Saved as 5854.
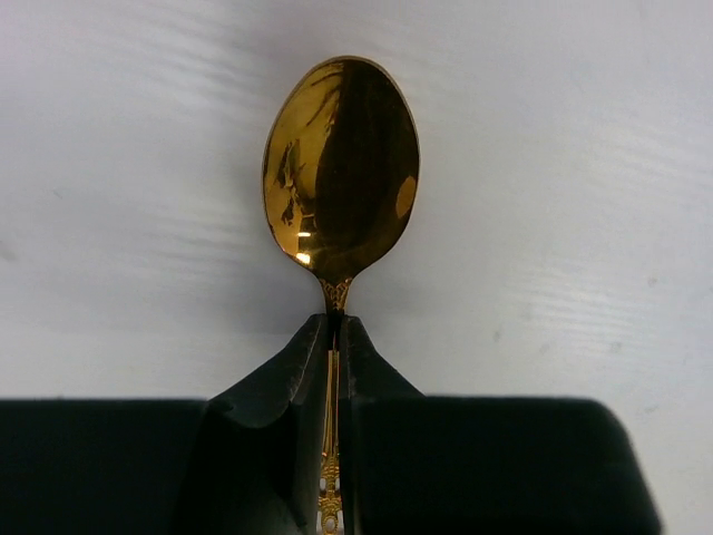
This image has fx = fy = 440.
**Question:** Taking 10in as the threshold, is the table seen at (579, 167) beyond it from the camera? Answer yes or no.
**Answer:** No

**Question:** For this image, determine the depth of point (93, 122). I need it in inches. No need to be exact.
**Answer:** 4in

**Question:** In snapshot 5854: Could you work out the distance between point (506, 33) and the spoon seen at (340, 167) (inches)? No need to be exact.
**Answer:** 2in

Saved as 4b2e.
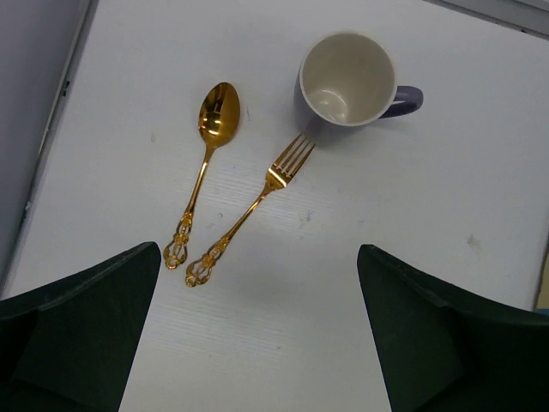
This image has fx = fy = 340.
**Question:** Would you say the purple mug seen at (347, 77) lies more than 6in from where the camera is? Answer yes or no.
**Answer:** Yes

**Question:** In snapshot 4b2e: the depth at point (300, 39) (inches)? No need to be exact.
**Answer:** 15in

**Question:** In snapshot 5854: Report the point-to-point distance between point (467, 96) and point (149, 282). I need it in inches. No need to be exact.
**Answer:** 4in

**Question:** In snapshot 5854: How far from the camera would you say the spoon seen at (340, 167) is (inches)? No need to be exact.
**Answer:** 5in

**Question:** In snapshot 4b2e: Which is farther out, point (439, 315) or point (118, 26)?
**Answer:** Point (118, 26)

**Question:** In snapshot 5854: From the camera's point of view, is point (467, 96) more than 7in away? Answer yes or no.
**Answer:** No

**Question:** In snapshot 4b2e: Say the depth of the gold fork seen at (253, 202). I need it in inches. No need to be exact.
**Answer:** 15in

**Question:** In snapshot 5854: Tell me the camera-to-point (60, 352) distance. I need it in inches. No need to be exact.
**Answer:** 6in

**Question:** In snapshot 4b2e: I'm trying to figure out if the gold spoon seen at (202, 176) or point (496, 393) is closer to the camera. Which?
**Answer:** Point (496, 393)

